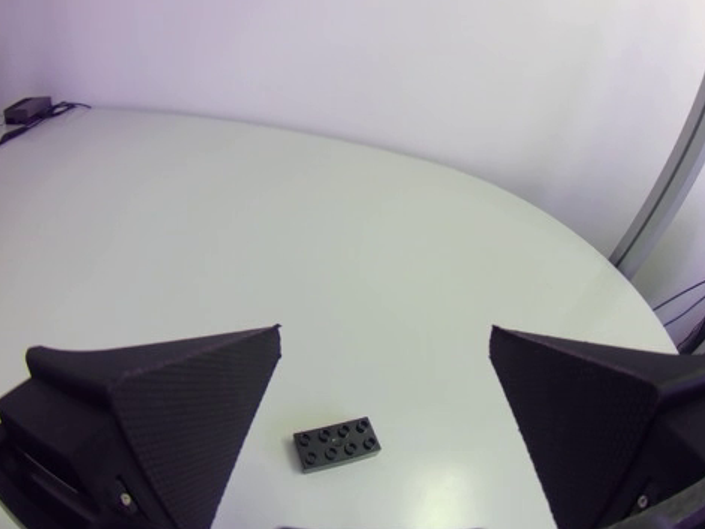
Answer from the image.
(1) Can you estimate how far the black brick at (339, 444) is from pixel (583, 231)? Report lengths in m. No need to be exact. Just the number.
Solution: 0.83
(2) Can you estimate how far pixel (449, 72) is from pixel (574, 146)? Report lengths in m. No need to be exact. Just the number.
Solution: 0.33
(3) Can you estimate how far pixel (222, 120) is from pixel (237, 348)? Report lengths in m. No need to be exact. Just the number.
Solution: 0.77
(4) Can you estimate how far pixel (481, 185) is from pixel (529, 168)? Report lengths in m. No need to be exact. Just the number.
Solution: 0.15
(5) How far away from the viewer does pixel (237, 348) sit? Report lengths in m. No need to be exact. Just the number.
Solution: 0.09
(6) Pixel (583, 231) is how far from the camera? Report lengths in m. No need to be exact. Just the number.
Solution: 0.75
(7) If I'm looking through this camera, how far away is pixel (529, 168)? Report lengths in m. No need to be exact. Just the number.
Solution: 0.68
